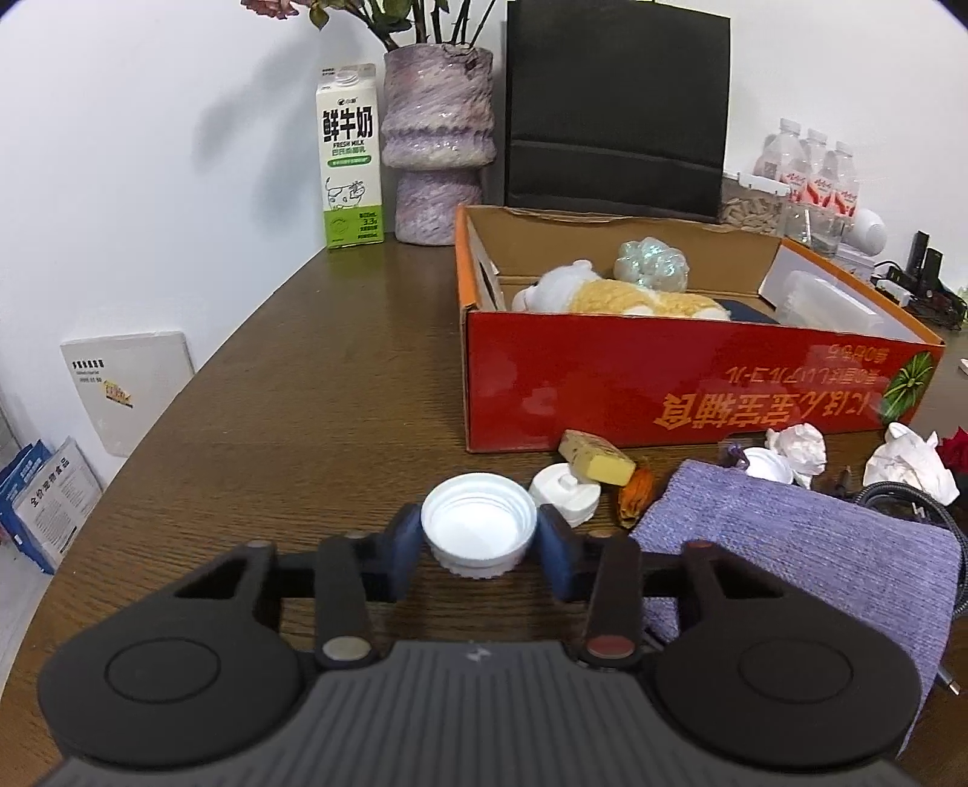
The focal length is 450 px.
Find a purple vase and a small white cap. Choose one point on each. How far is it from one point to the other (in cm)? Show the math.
Purple vase: at (439, 146), depth ≈ 42.9 cm
Small white cap: at (566, 494), depth ≈ 17.7 cm
Offset across the image ≈ 32.4 cm
Depth offset = 42.9 − 17.7 = 25.2 cm
Straight-line distance = √(offset across the image² + depth offset²) = √(32.4² + 25.2²) = 41.0 cm
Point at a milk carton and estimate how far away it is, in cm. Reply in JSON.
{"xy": [348, 158], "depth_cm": 46.2}
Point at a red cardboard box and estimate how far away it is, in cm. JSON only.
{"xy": [666, 388], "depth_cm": 19.1}
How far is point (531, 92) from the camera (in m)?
0.407
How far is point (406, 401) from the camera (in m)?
0.248
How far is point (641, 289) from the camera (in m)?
0.232
